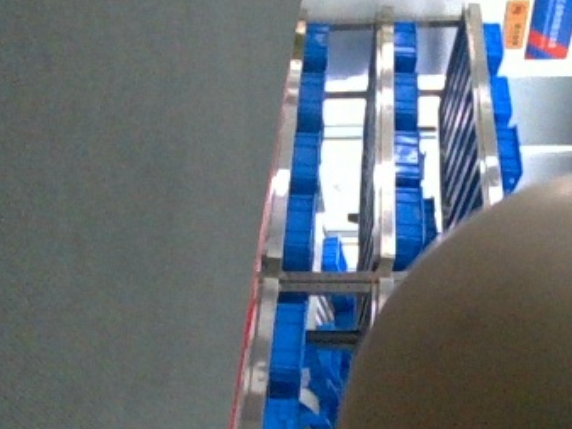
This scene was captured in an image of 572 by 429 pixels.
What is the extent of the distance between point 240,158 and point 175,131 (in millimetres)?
191

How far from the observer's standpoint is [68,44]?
1.170ft

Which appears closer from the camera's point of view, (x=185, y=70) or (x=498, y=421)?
(x=498, y=421)

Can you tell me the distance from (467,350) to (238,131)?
640 millimetres

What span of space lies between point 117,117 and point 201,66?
0.646 feet

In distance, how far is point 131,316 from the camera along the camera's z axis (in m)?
0.417

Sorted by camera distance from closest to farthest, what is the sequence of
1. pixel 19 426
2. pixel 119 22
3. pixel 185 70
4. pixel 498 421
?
1. pixel 498 421
2. pixel 19 426
3. pixel 119 22
4. pixel 185 70

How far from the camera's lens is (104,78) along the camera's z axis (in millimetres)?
399

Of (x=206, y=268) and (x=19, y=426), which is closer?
(x=19, y=426)

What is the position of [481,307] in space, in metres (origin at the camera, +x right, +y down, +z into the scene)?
(0.023, 0.011, 0.079)

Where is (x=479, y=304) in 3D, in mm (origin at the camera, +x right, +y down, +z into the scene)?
(23, 11, 79)

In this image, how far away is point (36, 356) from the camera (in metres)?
0.308

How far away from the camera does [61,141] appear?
13.54 inches

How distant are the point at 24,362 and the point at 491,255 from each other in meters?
0.261

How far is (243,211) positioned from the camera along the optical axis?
0.711m

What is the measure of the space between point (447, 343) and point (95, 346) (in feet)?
1.034

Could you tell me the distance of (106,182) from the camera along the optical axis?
15.45 inches

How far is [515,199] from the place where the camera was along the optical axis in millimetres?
96

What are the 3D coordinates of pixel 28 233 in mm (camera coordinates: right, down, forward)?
(-110, 9, 308)

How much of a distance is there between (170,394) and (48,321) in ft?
0.568

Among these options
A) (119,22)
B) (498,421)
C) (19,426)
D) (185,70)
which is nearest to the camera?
(498,421)

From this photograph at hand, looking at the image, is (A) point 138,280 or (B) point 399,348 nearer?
(B) point 399,348

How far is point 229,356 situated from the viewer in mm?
631
